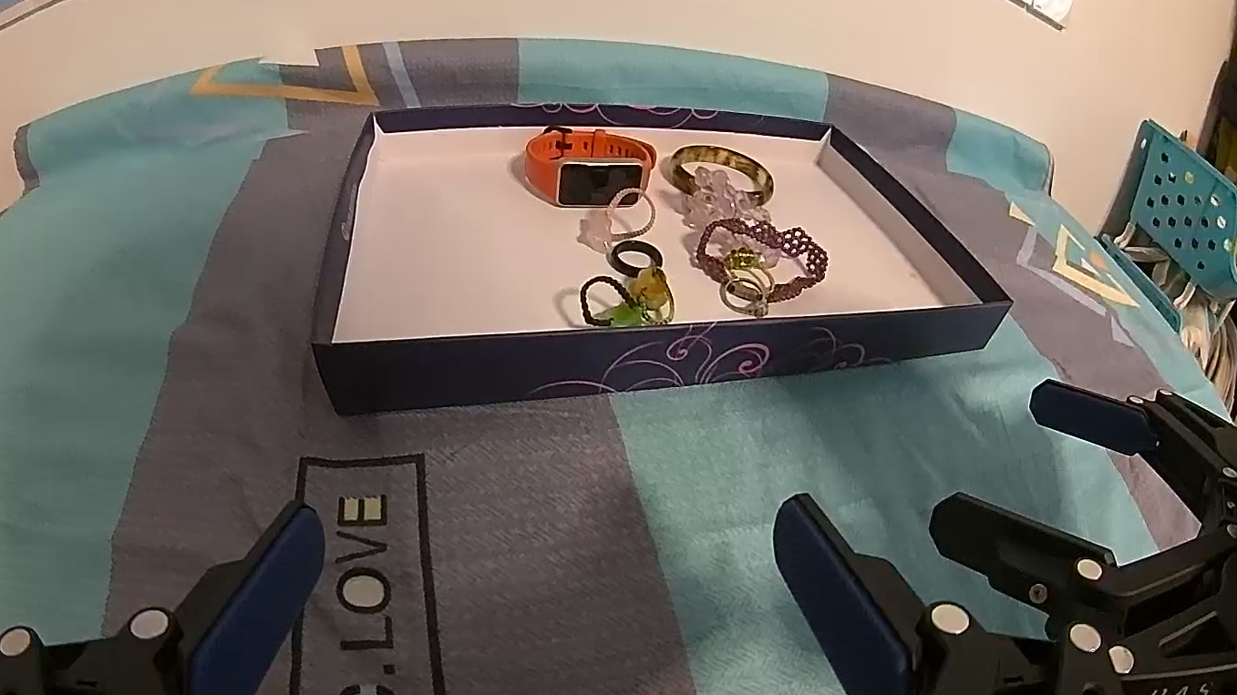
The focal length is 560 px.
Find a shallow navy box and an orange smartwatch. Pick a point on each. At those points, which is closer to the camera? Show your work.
Shallow navy box: at (448, 278), depth ≈ 22.5 cm
Orange smartwatch: at (570, 167), depth ≈ 25.2 cm
Depths: 22.5 < 25.2
Closer to the camera: shallow navy box
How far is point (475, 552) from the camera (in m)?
0.146
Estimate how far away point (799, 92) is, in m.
0.384
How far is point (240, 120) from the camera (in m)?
0.338
